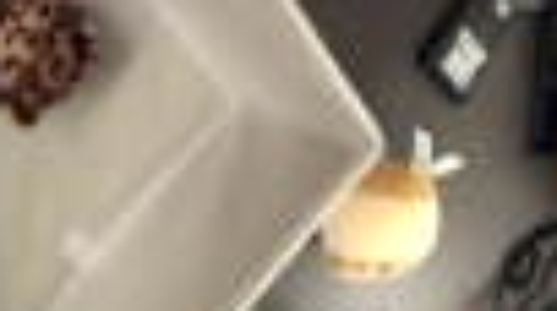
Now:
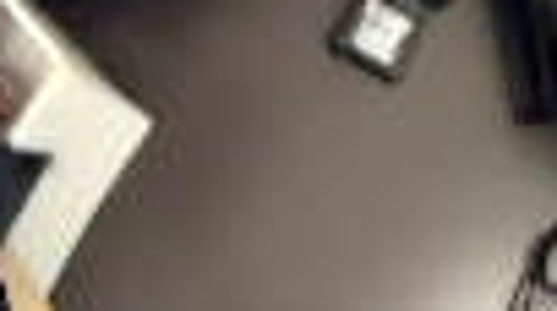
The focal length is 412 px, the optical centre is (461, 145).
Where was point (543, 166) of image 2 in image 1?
[532, 186]
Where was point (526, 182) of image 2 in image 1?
[517, 197]
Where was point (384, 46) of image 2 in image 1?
[461, 71]
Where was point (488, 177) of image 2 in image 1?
[497, 189]
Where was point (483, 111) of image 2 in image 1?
[505, 134]
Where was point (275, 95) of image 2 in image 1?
[364, 91]
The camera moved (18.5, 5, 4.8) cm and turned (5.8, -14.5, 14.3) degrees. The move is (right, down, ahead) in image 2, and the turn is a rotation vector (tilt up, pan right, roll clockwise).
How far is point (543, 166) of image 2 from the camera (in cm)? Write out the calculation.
Match in image 1: (532, 186)
Lens distortion: small
With the camera's turn undone = (532, 186) rotated by (-5.8, 14.5, -14.3) degrees = (662, 199)
Shift in x = 662 - 543 = 119 px
Pixels from centre = 662 - 461 = 201 px
Depth = (focal length × move right - pixels from centre × move ahead) / shift = (412 × 18.5 - 201 × 4.8) / 119 = (7622 - 964.8) / 119 = 6657.2 / 119 = 55.9 cm
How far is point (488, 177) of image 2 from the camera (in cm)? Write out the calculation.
Match in image 1: (497, 189)
Lens distortion: small
With the camera's turn undone = (497, 189) rotated by (-5.8, 14.5, -14.3) degrees = (624, 211)
Shift in x = 624 - 488 = 136 px
Pixels from centre = 624 - 461 = 163 px
Depth = (focal length × move right - pixels from centre × move ahead) / shift = (412 × 18.5 - 163 × 4.8) / 136 = (7622 - 782.4) / 136 = 6839.6 / 136 = 50.3 cm
